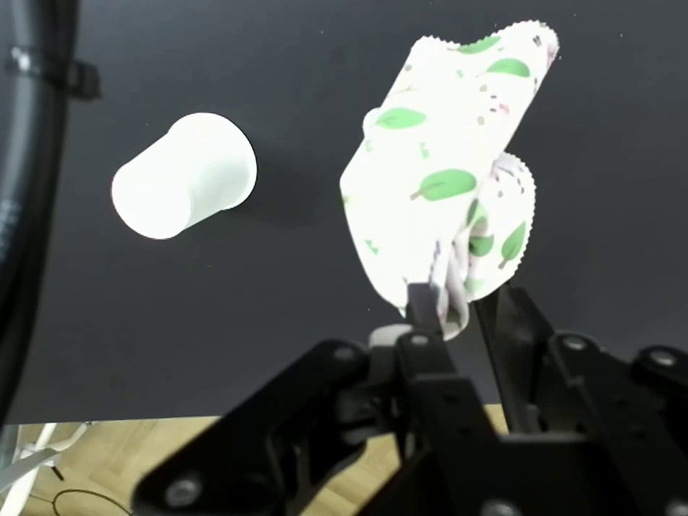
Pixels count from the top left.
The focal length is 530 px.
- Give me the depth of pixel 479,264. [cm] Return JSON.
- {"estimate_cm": 18.1}
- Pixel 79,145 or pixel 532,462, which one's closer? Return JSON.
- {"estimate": "pixel 532,462"}
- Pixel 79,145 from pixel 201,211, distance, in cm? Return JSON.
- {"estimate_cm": 17.9}
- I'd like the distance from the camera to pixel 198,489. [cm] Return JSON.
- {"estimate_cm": 8.2}
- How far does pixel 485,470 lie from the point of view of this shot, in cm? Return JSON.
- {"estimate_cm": 7.6}
